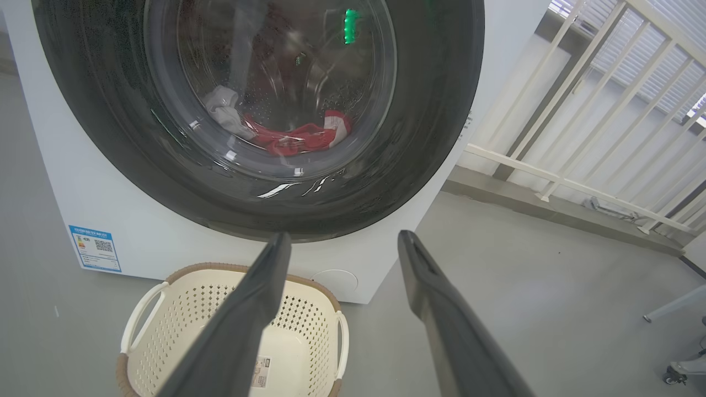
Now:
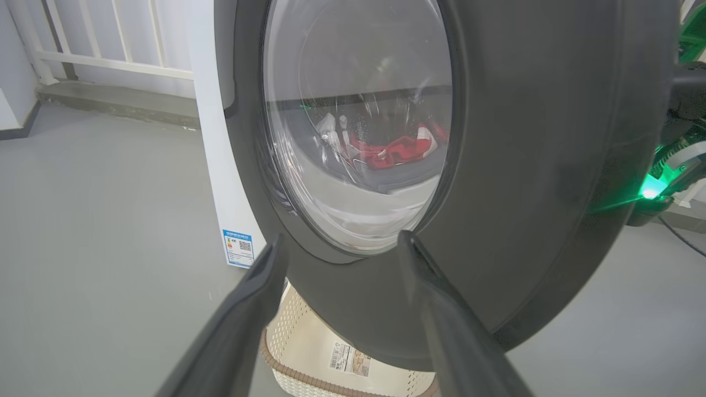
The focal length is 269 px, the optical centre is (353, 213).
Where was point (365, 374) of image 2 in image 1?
[262, 384]
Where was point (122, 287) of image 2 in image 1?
out of view
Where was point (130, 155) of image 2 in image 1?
out of view
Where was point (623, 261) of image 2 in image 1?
[499, 246]
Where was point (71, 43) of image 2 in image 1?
out of view
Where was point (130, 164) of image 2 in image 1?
out of view
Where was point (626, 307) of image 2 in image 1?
[500, 287]
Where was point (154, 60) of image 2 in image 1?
out of view
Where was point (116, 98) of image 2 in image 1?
out of view
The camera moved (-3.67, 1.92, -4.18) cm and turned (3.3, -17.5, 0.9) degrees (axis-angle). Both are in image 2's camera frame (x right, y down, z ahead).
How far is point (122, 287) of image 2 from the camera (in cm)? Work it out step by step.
Match in image 1: out of view, so can't triangulate
Estimated depth ≈ 60.7 cm
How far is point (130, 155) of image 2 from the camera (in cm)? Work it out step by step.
Match in image 1: out of view, so can't triangulate
Estimated depth ≈ 110.6 cm
